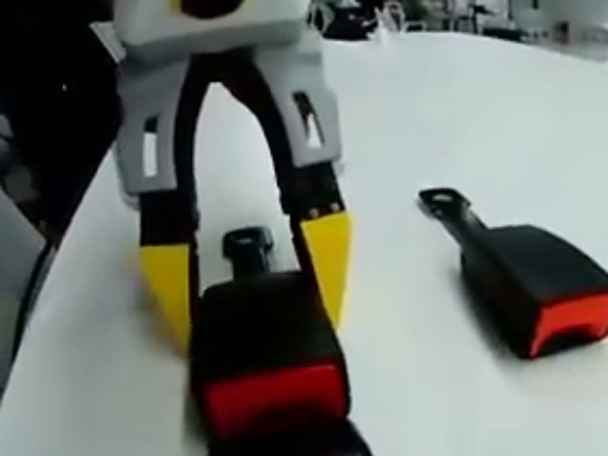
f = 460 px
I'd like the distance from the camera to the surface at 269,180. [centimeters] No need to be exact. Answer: 35 centimeters.
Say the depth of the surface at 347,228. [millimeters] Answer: 186 millimeters.
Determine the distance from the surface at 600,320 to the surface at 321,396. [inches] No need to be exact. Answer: 5 inches.
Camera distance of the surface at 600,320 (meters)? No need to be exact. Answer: 0.15 meters.
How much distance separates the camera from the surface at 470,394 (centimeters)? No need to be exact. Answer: 15 centimeters.
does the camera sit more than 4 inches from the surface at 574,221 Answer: Yes.
